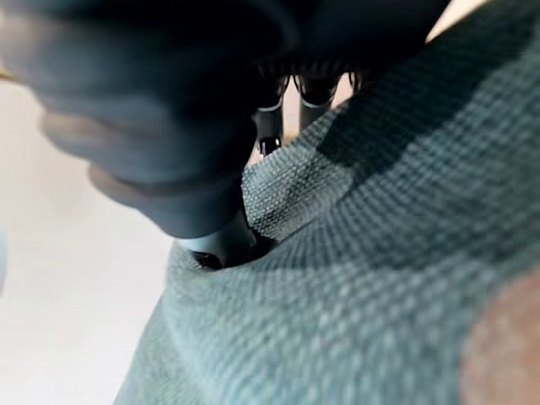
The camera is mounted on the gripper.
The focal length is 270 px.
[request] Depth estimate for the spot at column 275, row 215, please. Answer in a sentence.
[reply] In camera coordinates, the spot at column 275, row 215 has a depth of 9.5 centimetres.
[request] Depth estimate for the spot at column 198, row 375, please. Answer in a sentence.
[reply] Relative to the camera, the spot at column 198, row 375 sits at a depth of 8.3 centimetres.
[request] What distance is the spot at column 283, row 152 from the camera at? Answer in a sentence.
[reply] The spot at column 283, row 152 lies at roughly 9.4 centimetres from the camera.
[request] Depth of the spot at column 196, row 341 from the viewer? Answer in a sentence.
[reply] The camera is separated from the spot at column 196, row 341 by 8.4 centimetres.
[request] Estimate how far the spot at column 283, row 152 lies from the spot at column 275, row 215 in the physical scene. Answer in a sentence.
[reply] A string stretched from the spot at column 275, row 215 to the spot at column 283, row 152 would measure 2.3 centimetres.
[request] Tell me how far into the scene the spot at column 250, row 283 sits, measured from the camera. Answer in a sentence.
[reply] The distance between the lens and the spot at column 250, row 283 is 7.8 centimetres.
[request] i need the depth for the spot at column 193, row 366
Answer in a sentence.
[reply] Seen from the camera, the spot at column 193, row 366 lies at a depth of 8.6 centimetres.
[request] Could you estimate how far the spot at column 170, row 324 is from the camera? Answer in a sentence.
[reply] The depth of the spot at column 170, row 324 is 9.8 centimetres.
